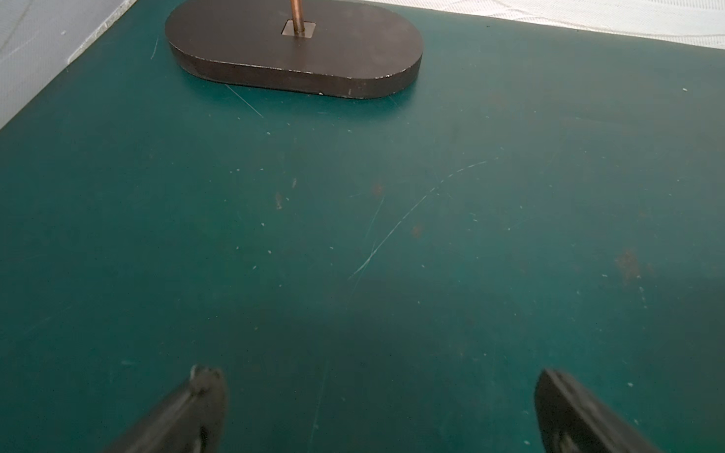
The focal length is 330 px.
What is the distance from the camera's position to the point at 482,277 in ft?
0.604

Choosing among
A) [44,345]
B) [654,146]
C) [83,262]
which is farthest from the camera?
[654,146]

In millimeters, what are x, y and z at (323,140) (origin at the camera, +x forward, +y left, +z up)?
(232, 27, 58)

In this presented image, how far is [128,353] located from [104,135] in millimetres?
145

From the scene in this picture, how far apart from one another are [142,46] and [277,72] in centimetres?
13.3

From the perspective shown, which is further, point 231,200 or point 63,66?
point 63,66

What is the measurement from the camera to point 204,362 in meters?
0.158

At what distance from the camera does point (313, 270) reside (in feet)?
0.601

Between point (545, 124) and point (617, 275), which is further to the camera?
point (545, 124)

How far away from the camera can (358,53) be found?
25.9cm

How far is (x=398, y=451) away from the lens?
0.468 feet

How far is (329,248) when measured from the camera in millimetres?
191

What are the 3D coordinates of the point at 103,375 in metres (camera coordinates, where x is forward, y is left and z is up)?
(0.154, 0.112, -0.060)

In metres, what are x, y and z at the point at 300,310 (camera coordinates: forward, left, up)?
(0.172, 0.031, -0.039)

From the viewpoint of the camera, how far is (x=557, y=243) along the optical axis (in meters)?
0.197

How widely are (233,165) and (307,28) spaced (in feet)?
0.454

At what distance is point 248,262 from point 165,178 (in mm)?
81

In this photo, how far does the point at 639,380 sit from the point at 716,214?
0.475 ft

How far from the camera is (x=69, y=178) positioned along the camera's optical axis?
208mm

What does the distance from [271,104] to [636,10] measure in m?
0.398

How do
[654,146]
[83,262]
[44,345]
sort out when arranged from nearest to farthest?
[44,345], [83,262], [654,146]

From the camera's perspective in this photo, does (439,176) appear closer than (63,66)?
Yes

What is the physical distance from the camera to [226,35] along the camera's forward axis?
26.4 cm
